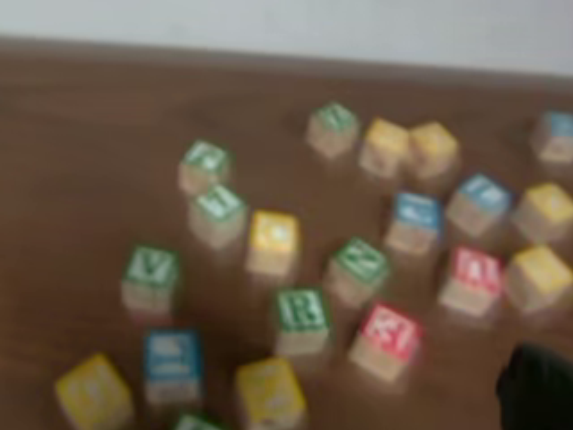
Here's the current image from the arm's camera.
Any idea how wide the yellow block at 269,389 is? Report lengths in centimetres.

3.2 cm

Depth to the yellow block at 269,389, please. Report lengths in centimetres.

31.8 cm

